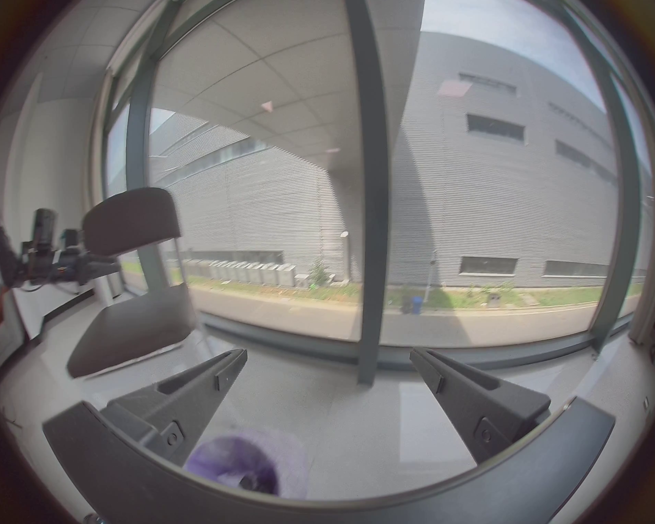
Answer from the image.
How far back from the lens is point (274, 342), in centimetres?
74.4 cm
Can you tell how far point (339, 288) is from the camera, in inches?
24.3 in
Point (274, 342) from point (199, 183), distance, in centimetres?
80.8 cm
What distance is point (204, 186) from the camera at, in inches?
26.2 in
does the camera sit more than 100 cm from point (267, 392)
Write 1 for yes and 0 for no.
0
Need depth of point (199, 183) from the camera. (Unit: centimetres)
66.8 cm
